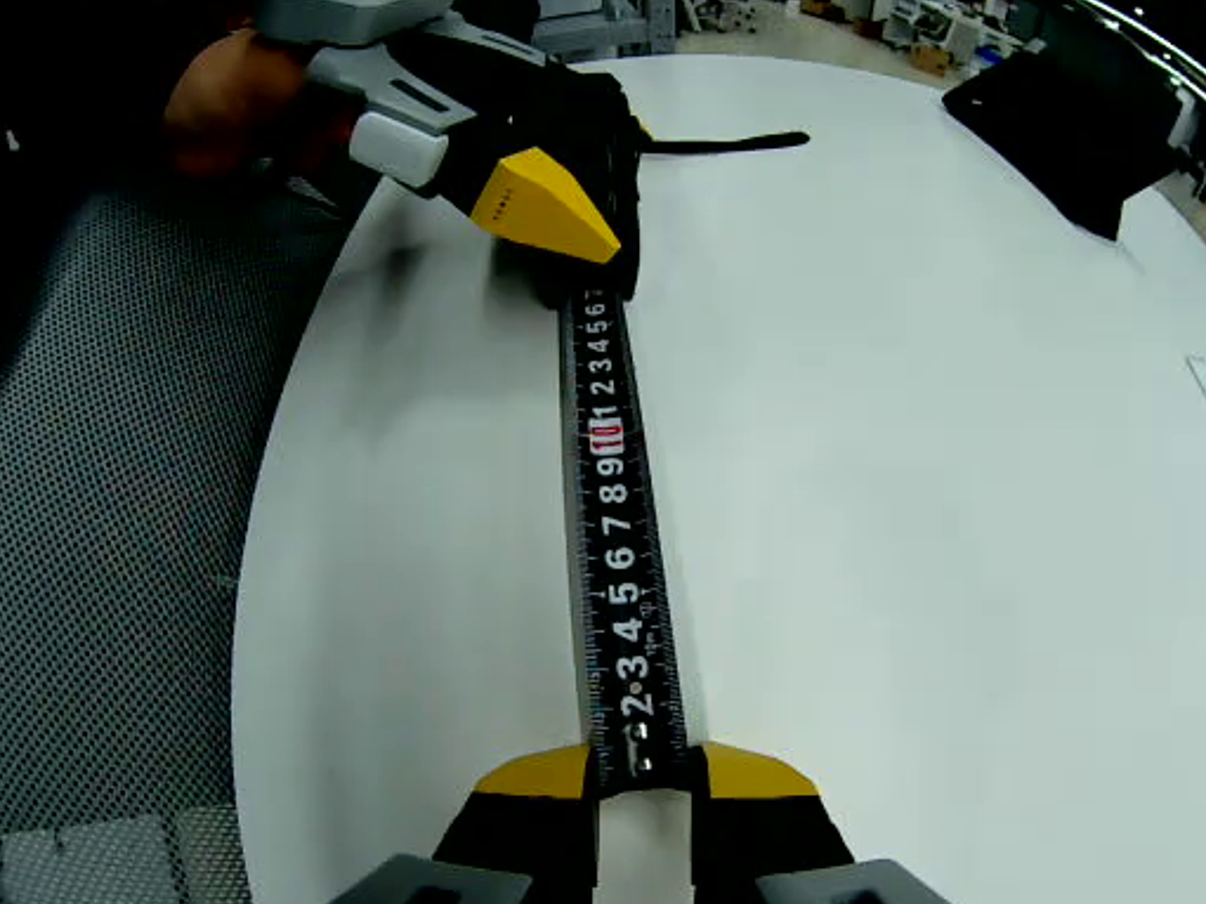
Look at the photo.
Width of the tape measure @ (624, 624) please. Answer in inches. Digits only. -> 0.9
